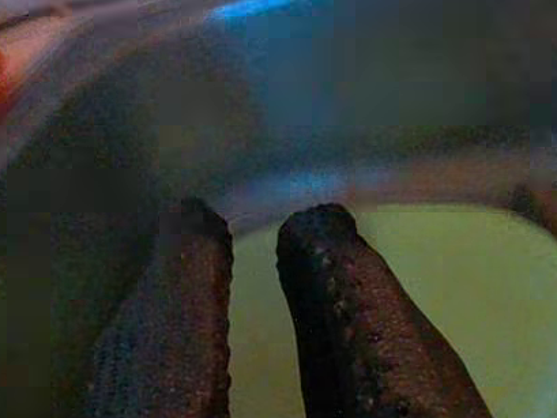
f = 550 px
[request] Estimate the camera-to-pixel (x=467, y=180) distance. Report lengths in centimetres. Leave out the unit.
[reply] 39.5
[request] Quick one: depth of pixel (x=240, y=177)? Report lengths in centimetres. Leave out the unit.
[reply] 40.3
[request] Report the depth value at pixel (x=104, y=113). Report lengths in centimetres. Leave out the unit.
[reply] 33.2
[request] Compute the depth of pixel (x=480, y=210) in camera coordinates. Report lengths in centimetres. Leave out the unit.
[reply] 37.6
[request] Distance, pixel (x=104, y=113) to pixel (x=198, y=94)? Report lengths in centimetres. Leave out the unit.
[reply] 6.8
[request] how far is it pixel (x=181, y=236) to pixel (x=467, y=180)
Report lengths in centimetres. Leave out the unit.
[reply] 34.7
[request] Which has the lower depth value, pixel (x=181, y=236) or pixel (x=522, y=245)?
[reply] pixel (x=181, y=236)
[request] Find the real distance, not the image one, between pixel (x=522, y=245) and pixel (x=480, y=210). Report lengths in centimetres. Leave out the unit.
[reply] 3.9
